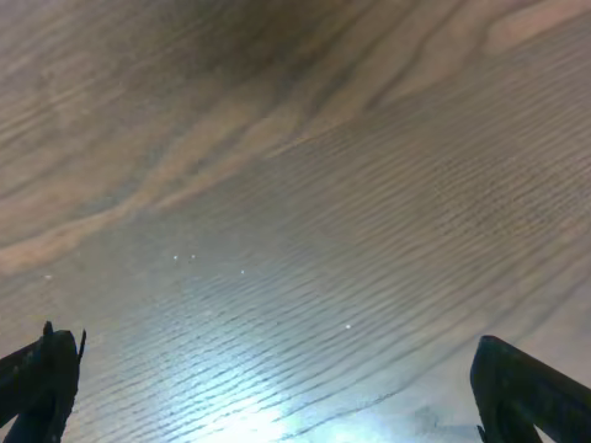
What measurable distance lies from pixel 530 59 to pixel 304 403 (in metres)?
0.251

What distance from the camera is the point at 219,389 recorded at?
249mm

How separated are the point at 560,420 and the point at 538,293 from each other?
21.2cm

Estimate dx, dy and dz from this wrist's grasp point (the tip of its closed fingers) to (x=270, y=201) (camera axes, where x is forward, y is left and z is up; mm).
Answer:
(148, 10, 47)

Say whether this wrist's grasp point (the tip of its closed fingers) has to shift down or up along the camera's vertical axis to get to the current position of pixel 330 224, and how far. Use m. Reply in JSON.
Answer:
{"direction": "up", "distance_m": 0.033}

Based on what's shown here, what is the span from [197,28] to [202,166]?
0.270 ft

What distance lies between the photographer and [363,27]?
239 millimetres

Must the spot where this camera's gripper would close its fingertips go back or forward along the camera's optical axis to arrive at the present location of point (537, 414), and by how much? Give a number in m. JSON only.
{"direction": "back", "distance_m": 0.019}

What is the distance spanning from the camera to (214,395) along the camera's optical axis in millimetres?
249

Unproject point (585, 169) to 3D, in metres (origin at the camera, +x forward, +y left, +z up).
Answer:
(0.251, -0.176, 0.032)

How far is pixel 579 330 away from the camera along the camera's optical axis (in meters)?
0.257

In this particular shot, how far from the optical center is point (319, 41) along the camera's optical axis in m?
0.238

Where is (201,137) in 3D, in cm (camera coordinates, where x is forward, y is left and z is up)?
(23.9, 5.7, 5.1)

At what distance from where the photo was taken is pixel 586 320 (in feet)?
0.843

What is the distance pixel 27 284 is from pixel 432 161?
26.2 cm

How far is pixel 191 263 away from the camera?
243mm

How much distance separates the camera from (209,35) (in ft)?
0.772

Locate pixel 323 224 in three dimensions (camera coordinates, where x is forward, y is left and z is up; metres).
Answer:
(0.245, -0.016, -0.002)

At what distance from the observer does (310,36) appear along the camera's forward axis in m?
0.238

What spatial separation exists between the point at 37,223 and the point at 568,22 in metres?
0.344

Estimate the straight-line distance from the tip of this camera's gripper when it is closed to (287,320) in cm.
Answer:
15.6

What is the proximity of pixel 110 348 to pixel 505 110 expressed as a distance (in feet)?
0.931
